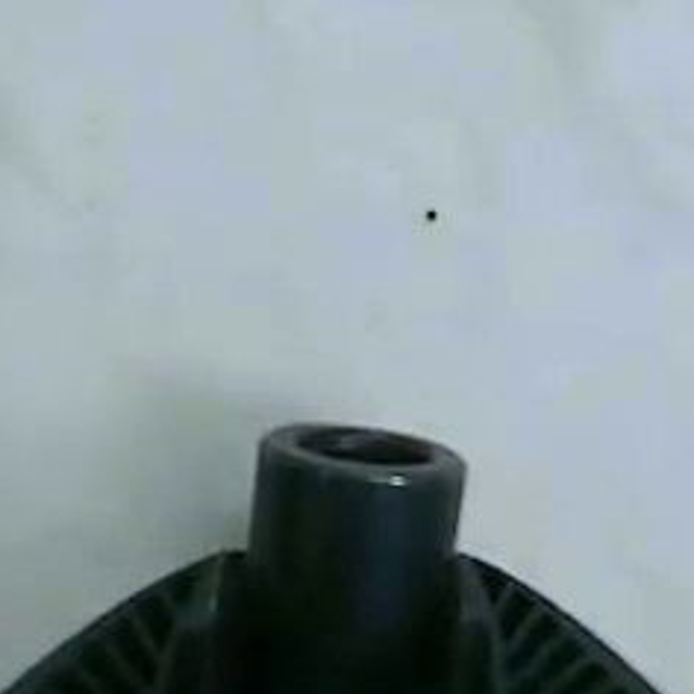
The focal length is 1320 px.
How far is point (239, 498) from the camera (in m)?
0.13
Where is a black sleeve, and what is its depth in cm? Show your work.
Pixel: (342, 630)
Endpoints: (224, 642), (489, 642)
Size in the image = 489 - 224 = 265 px
Physical size ≈ 2.4 cm
Depth = focal length × physical size / size in the image = 1320 × 2.4 / 265 = 12.0 cm
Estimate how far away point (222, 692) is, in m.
0.12
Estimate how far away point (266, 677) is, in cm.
11.8
